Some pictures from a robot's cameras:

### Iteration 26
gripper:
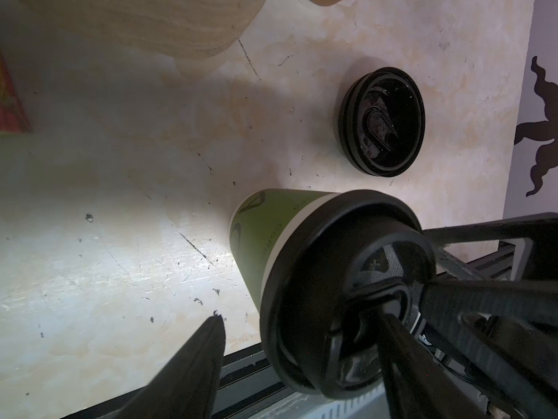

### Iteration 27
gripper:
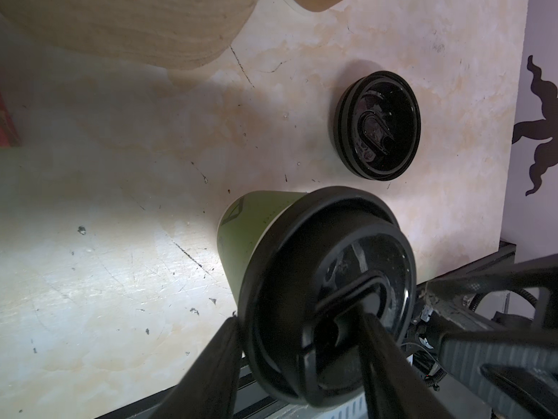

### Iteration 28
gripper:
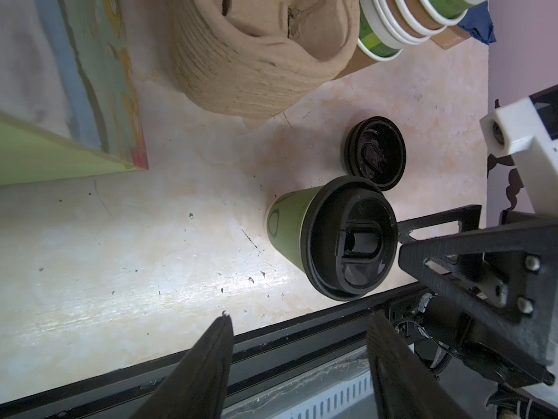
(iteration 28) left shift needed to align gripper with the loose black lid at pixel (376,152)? no
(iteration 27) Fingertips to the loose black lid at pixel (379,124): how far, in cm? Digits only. 20.0
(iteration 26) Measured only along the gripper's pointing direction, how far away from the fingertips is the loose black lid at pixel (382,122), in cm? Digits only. 17.9
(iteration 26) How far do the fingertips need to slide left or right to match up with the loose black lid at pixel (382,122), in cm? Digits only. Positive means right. 8.4
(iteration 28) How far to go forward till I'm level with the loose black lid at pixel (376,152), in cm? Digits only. 25.8
